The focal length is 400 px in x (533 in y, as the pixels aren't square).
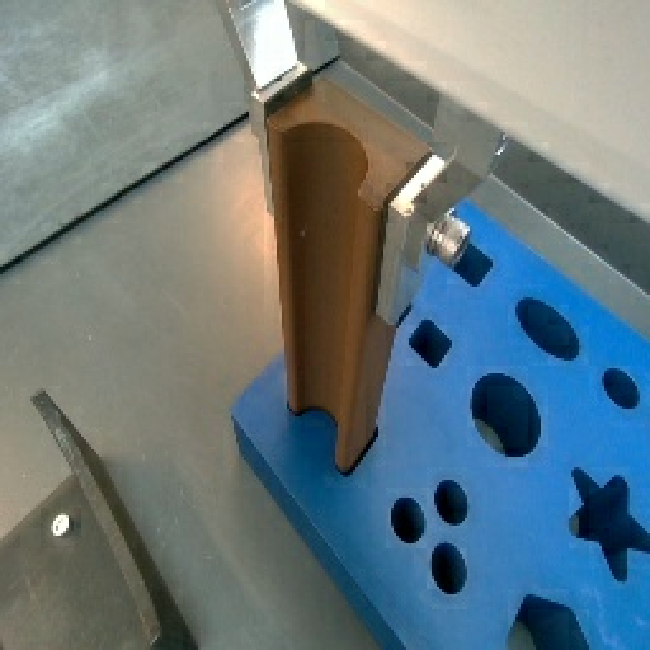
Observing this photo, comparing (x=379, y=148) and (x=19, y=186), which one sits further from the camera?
(x=19, y=186)

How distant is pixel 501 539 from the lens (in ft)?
0.70

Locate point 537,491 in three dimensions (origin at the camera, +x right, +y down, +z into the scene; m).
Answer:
(0.127, 0.072, 0.227)

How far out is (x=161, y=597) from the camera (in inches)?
8.15

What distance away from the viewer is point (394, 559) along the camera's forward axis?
0.684 ft

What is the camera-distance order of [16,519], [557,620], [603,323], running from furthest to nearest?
[603,323] > [16,519] > [557,620]

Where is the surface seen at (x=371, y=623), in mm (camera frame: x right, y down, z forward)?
(30, 126, 220)

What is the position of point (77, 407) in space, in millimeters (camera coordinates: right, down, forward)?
(-178, 46, 291)

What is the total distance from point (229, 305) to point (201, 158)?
0.499 feet

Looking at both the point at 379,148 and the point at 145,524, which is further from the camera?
the point at 145,524

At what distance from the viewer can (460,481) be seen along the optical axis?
0.749 ft

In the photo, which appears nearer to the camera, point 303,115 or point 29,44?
point 303,115

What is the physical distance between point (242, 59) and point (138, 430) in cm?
23.0

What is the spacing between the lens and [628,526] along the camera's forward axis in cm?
22.7

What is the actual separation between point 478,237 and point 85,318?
0.32 meters

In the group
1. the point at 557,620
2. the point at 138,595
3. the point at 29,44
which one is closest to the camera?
the point at 138,595

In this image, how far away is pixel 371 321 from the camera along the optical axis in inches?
5.27

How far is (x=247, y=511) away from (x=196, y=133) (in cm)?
30.4

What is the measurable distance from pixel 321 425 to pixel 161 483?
4.69 inches

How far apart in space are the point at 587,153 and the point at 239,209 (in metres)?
0.35

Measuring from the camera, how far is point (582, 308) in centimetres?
28.6

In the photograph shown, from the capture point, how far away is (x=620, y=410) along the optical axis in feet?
0.83

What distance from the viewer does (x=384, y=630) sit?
20.7cm
